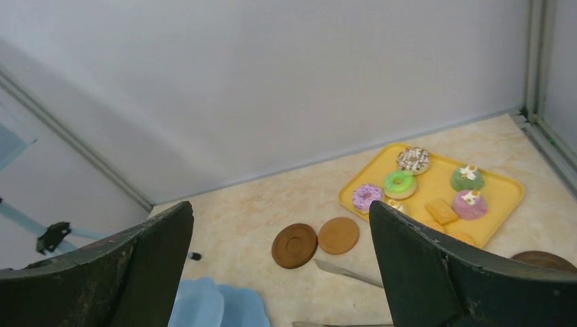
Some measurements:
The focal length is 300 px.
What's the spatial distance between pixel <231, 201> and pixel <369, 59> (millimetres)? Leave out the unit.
545
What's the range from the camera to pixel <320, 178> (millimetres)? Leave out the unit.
781
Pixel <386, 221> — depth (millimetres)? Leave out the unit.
125
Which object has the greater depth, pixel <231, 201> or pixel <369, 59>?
pixel <231, 201>
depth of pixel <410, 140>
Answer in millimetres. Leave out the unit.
738
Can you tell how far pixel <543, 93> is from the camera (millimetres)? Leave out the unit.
617
